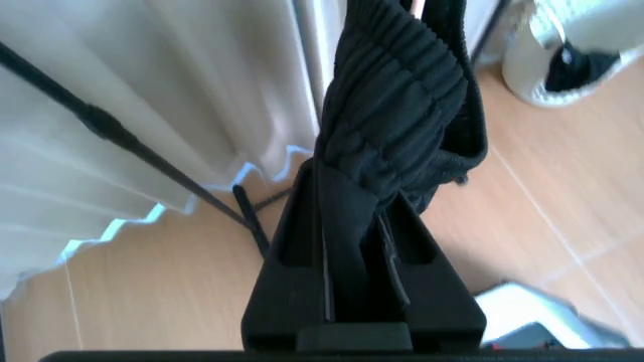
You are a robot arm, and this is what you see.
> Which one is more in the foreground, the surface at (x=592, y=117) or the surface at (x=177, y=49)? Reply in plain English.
Between the surface at (x=592, y=117) and the surface at (x=177, y=49), the one that comes first in depth is the surface at (x=177, y=49).
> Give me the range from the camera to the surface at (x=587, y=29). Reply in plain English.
Measured from the camera, the surface at (x=587, y=29) is 1.227 meters away.
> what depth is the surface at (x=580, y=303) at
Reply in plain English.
In camera coordinates, the surface at (x=580, y=303) has a depth of 1.029 meters.
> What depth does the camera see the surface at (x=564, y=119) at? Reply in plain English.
The distance from the camera to the surface at (x=564, y=119) is 1.245 meters.
